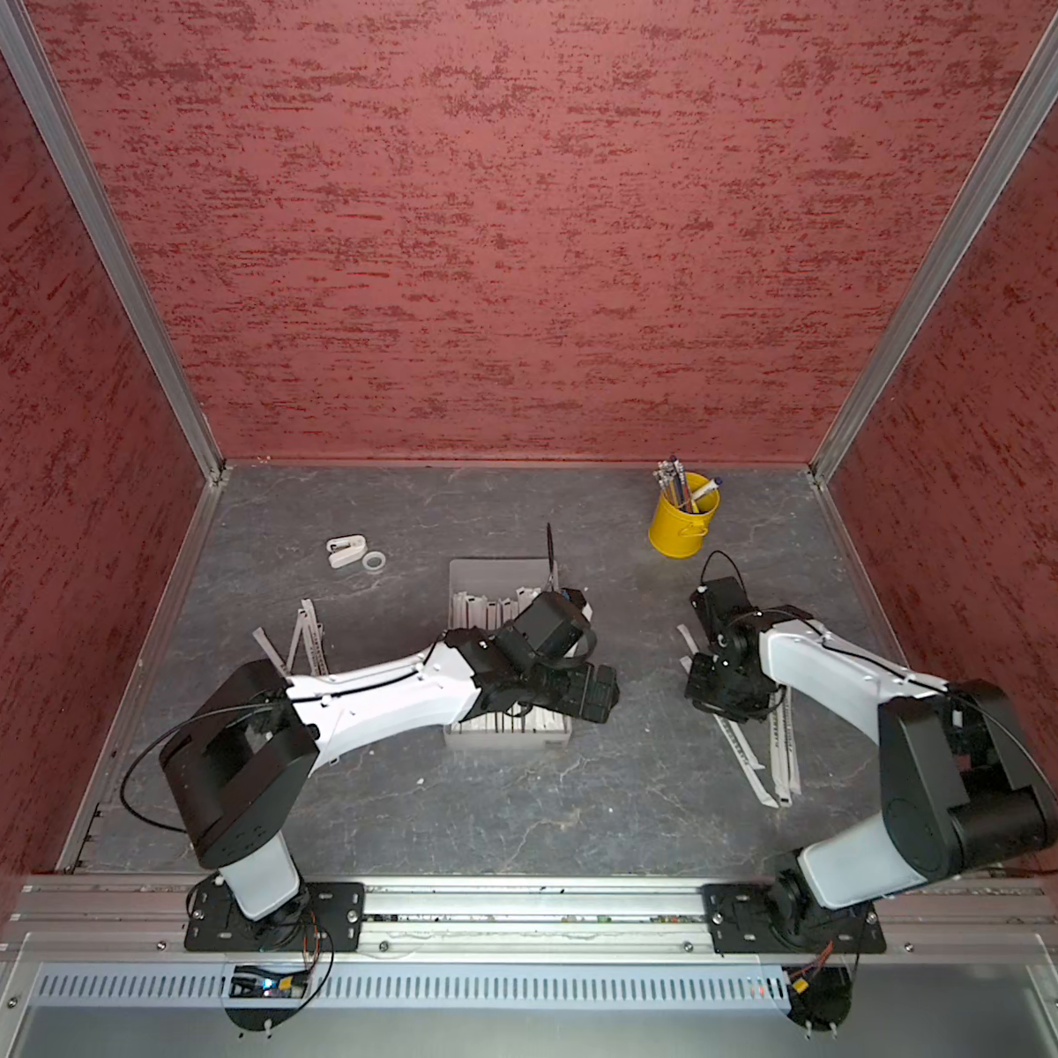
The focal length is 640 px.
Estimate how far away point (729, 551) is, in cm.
110.9
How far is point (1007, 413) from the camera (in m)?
0.837
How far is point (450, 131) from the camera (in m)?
0.806
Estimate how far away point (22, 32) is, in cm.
72.0
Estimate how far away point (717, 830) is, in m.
0.826
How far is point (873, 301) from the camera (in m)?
1.002
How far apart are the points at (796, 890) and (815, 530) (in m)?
0.662
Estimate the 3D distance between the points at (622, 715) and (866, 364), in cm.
72.5
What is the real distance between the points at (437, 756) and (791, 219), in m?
0.901
